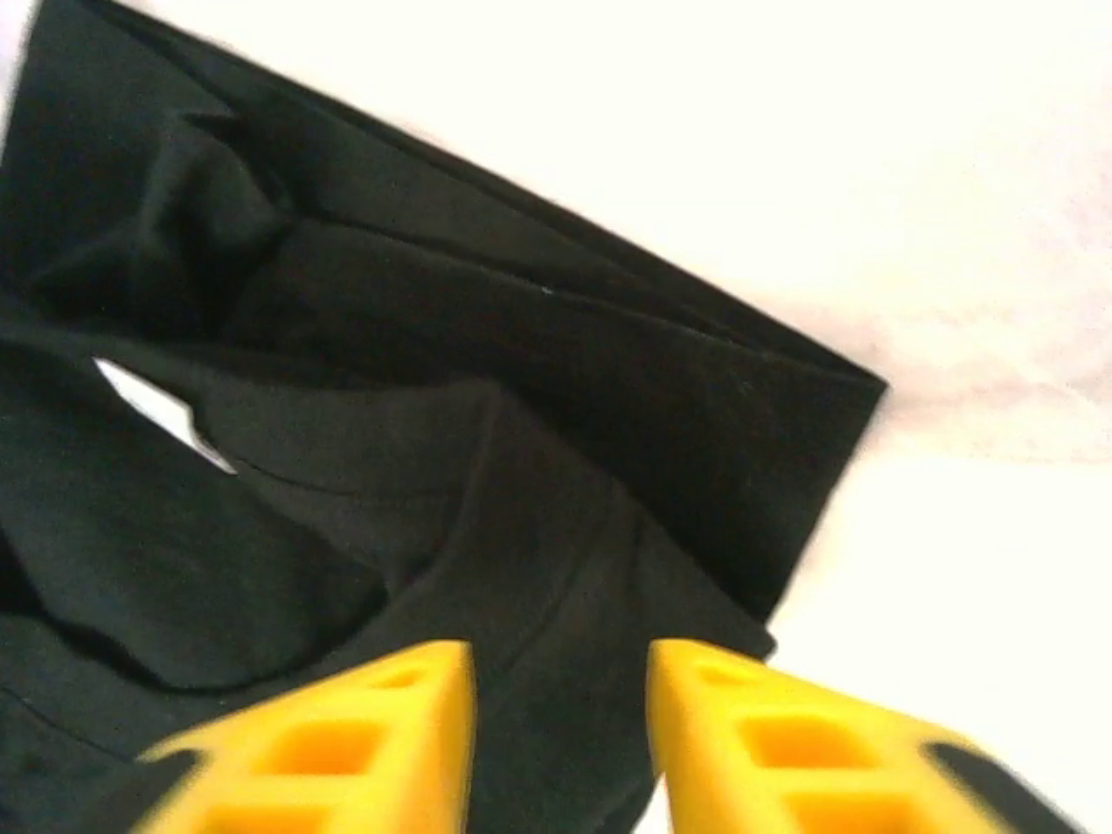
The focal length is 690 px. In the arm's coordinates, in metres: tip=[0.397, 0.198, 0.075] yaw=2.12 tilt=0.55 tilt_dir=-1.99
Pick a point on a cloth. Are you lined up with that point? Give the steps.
Cloth: at (499, 433)
Going straight down, the gripper lands at: (627, 596)
Error right in the picture ~ -0.022 m
Error up in the picture ~ 0.032 m
Picture right, in the arm's axes = (cos(yaw), sin(yaw)) = (cos(2.12), sin(2.12)) = (-0.522, 0.853)
Picture up, in the arm's axes = (-sin(yaw), cos(yaw)) = (-0.853, -0.522)
Move = error right * picture right + error up * picture up = -0.022 * (-0.522, 0.853) + 0.032 * (-0.853, -0.522) = (-0.016, -0.035) m
Target = tip + move = (0.397, 0.198) + (-0.016, -0.035) = (0.381, 0.163) m
Distance to move = sqrt((-0.016)**2 + (-0.035)**2) = 0.038 m
Lined up (within 0.02 m)? 0.038 >= 0.02, so no
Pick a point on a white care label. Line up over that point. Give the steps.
White care label: at (160, 407)
Going straight down, the gripper lands at: (627, 596)
Error right in the picture ~ -0.089 m
Error up in the picture ~ 0.038 m
Picture right, in the arm's axes = (cos(yaw), sin(yaw)) = (cos(2.12), sin(2.12)) = (-0.522, 0.853)
Picture up, in the arm's axes = (-sin(yaw), cos(yaw)) = (-0.853, -0.522)
Move = error right * picture right + error up * picture up = -0.089 * (-0.522, 0.853) + 0.038 * (-0.853, -0.522) = (0.014, -0.096) m
Target = tip + move = (0.397, 0.198) + (0.014, -0.096) = (0.411, 0.102) m
Distance to move = sqrt(0.014**2 + (-0.096)**2) = 0.097 m
Lined up before moving (within 0.02 m)? 0.097 >= 0.02, so no
